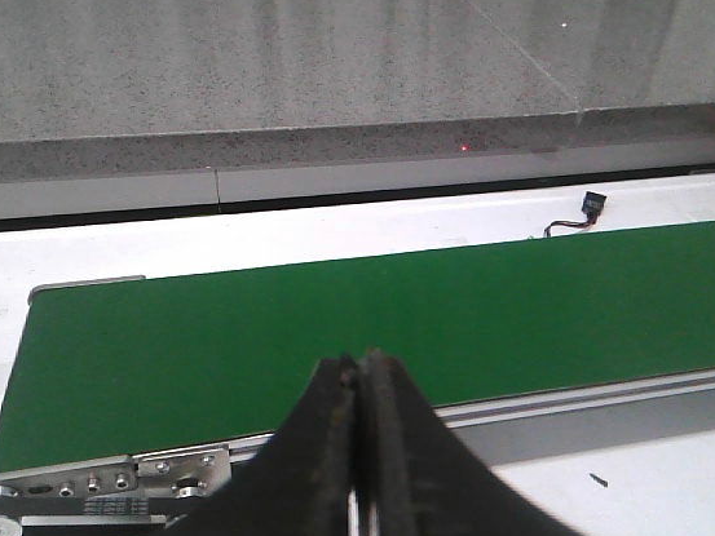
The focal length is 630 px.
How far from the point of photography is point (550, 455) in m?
0.446

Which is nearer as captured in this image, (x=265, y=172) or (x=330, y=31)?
(x=265, y=172)

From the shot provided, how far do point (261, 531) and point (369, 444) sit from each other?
38 mm

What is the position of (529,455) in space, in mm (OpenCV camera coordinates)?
(119, 130, 445)

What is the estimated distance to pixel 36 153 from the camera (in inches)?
22.34

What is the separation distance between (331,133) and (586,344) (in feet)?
1.024

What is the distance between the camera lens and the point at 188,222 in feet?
2.089

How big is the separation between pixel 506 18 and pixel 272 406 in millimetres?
695

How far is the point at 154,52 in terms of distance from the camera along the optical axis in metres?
0.723

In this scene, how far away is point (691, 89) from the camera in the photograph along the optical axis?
696 mm

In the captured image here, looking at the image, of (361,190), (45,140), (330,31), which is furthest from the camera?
(330,31)

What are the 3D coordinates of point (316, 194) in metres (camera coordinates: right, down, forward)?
(-0.044, -0.078, 0.669)

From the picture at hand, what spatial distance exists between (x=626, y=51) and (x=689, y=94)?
0.132 metres

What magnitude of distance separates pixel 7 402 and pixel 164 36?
52.6 cm

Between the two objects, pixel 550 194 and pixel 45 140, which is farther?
pixel 550 194

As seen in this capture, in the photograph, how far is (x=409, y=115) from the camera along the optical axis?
0.626 metres

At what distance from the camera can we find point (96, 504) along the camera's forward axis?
342mm

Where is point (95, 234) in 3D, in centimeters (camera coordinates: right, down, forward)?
(-25.4, -3.3, 61.5)

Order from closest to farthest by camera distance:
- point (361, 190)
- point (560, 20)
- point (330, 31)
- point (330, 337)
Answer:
1. point (330, 337)
2. point (361, 190)
3. point (330, 31)
4. point (560, 20)

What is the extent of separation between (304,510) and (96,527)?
1.119 ft

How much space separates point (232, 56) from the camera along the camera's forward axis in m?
0.726

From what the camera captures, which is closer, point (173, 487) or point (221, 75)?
point (173, 487)

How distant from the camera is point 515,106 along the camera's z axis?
0.649 m
